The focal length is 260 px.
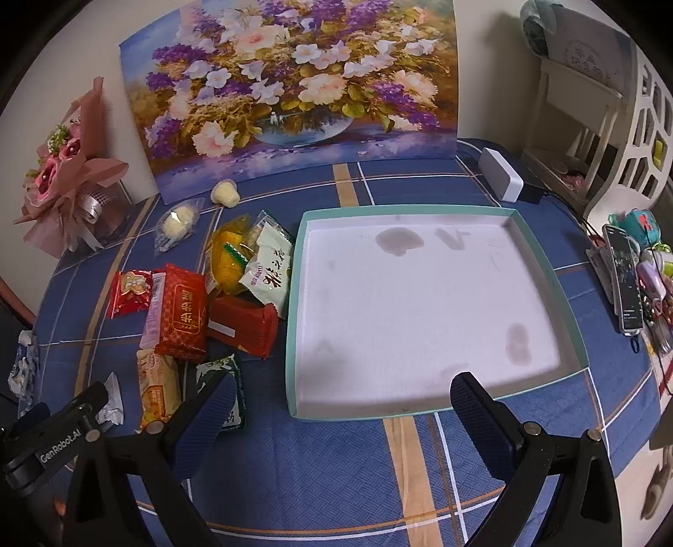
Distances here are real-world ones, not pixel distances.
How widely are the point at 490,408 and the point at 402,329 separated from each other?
0.549 feet

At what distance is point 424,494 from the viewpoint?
0.157 metres

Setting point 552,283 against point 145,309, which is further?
point 145,309

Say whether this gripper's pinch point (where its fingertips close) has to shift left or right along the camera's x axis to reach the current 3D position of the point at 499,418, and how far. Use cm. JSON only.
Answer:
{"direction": "right", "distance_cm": 5.1}

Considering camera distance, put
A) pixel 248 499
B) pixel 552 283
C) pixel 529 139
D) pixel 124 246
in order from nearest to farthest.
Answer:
pixel 248 499, pixel 552 283, pixel 124 246, pixel 529 139

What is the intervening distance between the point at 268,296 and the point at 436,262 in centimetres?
18.6

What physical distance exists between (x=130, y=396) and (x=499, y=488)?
1.305 feet

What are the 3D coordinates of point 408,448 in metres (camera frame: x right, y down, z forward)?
(0.056, 0.125, 0.181)

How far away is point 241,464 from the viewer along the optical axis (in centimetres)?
18.0

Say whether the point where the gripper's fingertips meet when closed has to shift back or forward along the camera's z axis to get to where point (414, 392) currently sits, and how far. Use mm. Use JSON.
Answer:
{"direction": "forward", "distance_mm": 76}

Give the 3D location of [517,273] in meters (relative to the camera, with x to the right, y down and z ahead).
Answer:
(0.217, -0.028, 0.263)

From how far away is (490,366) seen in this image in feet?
0.684

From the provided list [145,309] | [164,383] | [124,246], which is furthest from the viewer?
[124,246]

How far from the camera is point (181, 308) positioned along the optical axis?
0.786 ft

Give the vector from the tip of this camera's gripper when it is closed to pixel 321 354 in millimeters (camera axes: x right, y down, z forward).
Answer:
(-19, 17, 103)

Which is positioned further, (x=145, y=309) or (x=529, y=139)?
(x=529, y=139)

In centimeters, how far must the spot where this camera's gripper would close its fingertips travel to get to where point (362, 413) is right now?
9.6

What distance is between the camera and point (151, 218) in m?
0.408

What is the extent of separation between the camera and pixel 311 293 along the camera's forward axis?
269 mm

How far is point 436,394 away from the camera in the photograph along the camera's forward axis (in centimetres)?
20.2

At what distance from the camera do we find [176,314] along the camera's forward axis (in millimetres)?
230

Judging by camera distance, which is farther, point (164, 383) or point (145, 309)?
point (145, 309)

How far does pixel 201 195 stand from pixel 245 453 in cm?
44.4

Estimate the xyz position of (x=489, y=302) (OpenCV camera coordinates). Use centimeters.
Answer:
(16.0, 0.7, 24.5)

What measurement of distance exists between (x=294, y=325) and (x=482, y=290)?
0.201 meters

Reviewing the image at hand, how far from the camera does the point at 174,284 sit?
0.816ft

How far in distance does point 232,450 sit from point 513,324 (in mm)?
304
